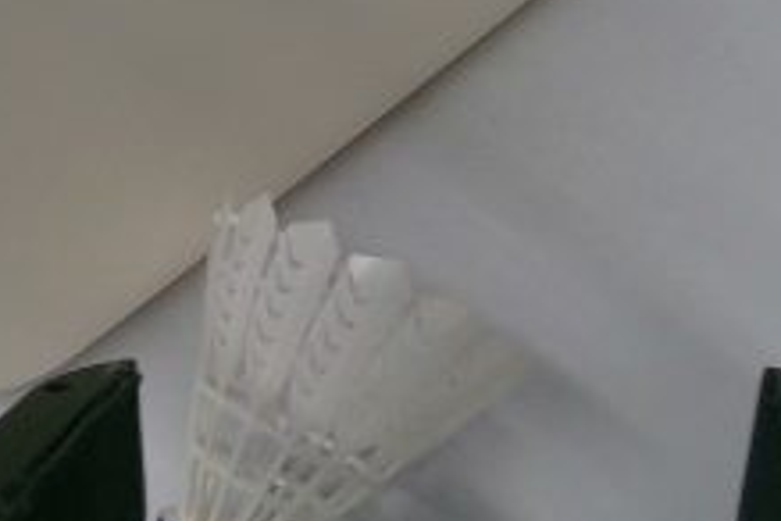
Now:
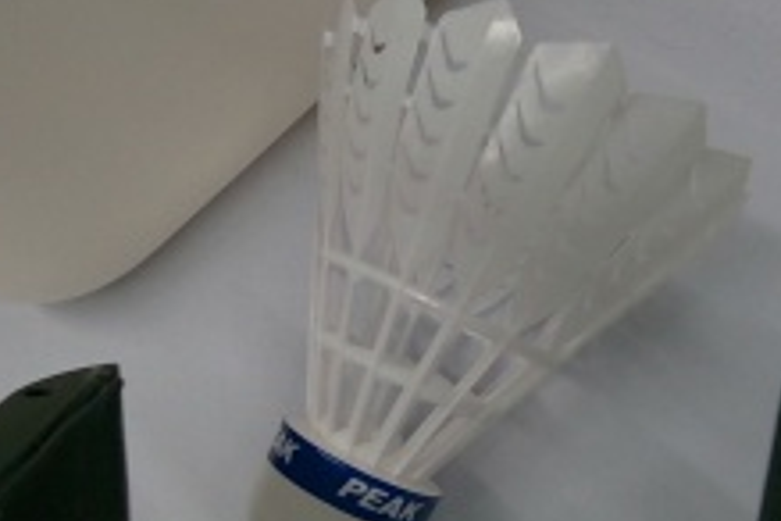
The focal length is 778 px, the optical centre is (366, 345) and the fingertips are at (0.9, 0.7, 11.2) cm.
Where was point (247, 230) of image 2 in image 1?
[161, 340]
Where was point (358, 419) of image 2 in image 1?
[215, 518]
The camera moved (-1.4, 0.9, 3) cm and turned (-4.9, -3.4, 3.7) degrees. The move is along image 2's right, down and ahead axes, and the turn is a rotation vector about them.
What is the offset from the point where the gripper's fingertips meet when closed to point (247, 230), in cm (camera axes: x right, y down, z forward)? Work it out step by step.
Match in image 1: (161, 340)
Lens distortion: small
With the camera's turn undone = (161, 340) rotated by (4.9, 3.4, -3.7) degrees = (207, 285)
Disparity in y = 285 − 230 = 55 px
Pixels from centre = 285 − 345 = -60 px
Depth = (focal length × move down − pixels from centre × move ahead) ÷ disparity = (778 × 0.9 − (-60) × 3) ÷ 55 = (700.2 − (-180)) ÷ 55 = 880.2 ÷ 55 = 16.0 cm
Right of the camera = (x − centre x) × depth ÷ focal length = (247 − 366) × 16.0 ÷ 778 = -2.4 cm
Down from the camera = (y − centre y) × depth ÷ focal length = (230 − 345) × 16.0 ÷ 778 = -2.4 cm
Offset = (right, down, depth) − fingertips = (-2.4, -2.4, 16.0) − (0.9, 0.7, 11.2) = (-3.3, -3.1, 4.8) cm
Between the fingers? no
